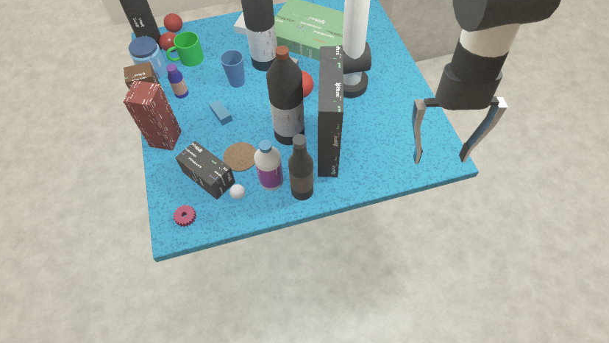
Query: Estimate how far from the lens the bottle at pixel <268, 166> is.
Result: about 1.02 meters
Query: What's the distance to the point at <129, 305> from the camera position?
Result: about 1.78 meters
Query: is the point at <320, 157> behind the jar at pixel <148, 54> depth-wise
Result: no
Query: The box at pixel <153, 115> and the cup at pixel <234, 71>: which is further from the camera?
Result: the cup
